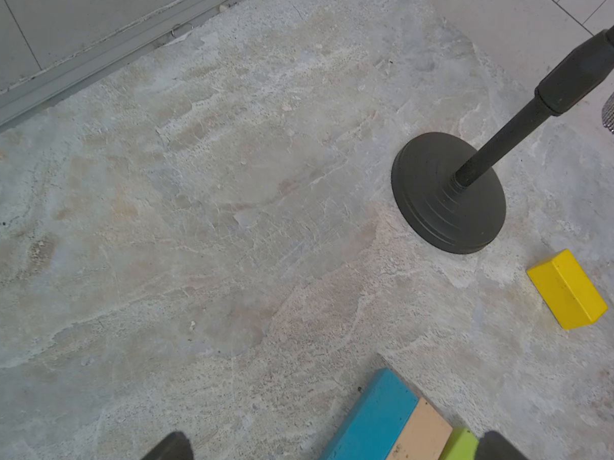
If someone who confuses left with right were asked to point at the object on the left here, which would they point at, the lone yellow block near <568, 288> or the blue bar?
the lone yellow block
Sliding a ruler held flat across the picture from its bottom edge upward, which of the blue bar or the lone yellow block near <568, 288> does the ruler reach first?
the blue bar
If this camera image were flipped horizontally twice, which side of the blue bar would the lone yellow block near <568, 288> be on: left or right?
right
